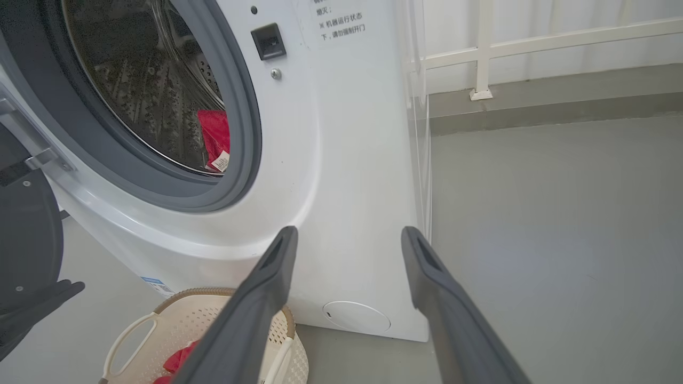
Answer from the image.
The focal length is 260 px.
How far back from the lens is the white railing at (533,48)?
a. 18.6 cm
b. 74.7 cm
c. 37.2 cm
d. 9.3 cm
b
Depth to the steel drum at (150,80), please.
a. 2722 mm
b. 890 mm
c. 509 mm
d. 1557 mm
c
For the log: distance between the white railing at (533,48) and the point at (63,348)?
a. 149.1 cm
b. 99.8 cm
a
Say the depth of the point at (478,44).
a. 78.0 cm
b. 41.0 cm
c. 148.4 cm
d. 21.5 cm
a
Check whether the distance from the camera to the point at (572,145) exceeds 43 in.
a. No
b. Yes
a
